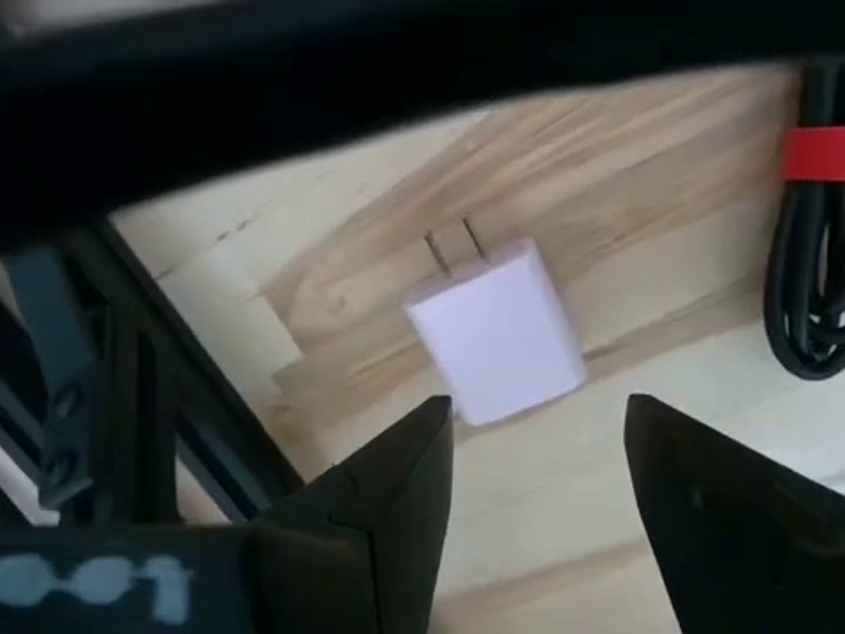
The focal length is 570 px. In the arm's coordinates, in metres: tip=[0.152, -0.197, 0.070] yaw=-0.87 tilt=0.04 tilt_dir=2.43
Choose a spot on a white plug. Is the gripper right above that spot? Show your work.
White plug: pixel (499, 330)
Spot straight below the gripper: (535, 313)
Error right in the picture ~ -0.010 m
Error up in the picture ~ -0.004 m
Picture right, in the arm's axes = (cos(yaw), sin(yaw)) = (cos(-0.87), sin(-0.87)) = (0.645, -0.764)
Picture up, in the arm's axes = (-sin(yaw), cos(yaw)) = (0.764, 0.645)
Move = error right * picture right + error up * picture up = -0.010 * (0.645, -0.764) + (-0.004) * (0.764, 0.645) = (-0.010, 0.005) m
New position = tip + move = (0.152, -0.197) + (-0.010, 0.005) = (0.142, -0.192) m
Length of the move = sqrt((-0.010)**2 + 0.005**2) = 0.011 m
Lined up (within 0.02 m)? 0.011 < 0.02, so yes
